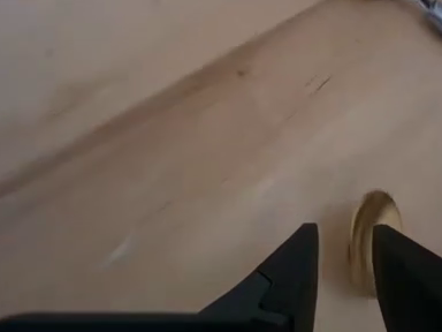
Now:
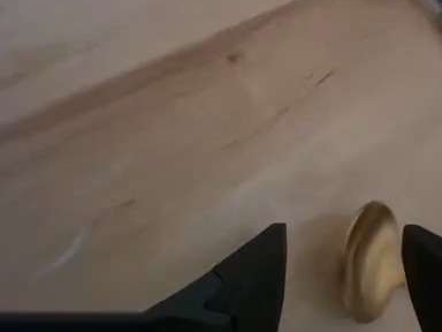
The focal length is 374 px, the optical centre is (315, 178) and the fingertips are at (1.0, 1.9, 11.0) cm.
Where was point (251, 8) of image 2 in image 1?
[255, 27]
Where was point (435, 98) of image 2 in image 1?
[427, 92]
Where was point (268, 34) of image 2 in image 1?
[272, 48]
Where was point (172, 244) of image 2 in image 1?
[205, 238]
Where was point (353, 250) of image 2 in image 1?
[359, 234]
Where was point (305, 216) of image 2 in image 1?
[316, 205]
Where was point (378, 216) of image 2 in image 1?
[380, 202]
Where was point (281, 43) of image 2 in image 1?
[283, 55]
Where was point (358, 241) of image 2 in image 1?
[363, 226]
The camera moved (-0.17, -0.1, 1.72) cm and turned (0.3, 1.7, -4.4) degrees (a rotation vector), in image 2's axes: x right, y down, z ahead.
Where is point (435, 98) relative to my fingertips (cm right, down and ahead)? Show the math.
In image 1: (427, 92)
Lens distortion: small
With the camera's turn undone = (427, 92) rotated by (-0.3, -1.7, 4.4) degrees = (421, 103)
Parallax in x = 421 - 435 = -14 px
Pixels from centre = 421 - 315 = 106 px
Depth = (focal length * move right - pixels from centre * move ahead) / parallax = (374 * (-0.17) - 106 * 1.72) / (-14) = (-63.58 - 182.32) / (-14) = -245.9 / (-14) = 17.6 cm
Right of the camera = (x - centre x) * depth / focal length = (435 - 315) * 17.6 / 374 = 5.6 cm
Down from the camera = (y - centre y) * depth / focal length = (98 - 178) * 17.6 / 374 = -3.8 cm
From the fingertips = (right, down, depth) - fingertips = (5.6, -3.8, 17.6) - (1.0, 1.9, 11.0) = (4.6, -5.7, 6.6) cm
Between the fingers? no
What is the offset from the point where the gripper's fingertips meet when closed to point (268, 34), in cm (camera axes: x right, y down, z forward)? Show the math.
In image 1: (272, 48)
Lens distortion: small, but the point shifts too little to triangulate reliably
Depth ~ 13.2 cm
Right of the camera = (x - centre x) * depth / focal length = (268 - 315) * 13.2 / 374 = -1.7 cm
Down from the camera = (y - centre y) * depth / focal length = (34 - 178) * 13.2 / 374 = -5.1 cm
From the fingertips = (right, down, depth) - fingertips = (-1.7, -5.1, 13.2) - (1.0, 1.9, 11.0) = (-2.7, -7.0, 2.2) cm
Between the fingers? no
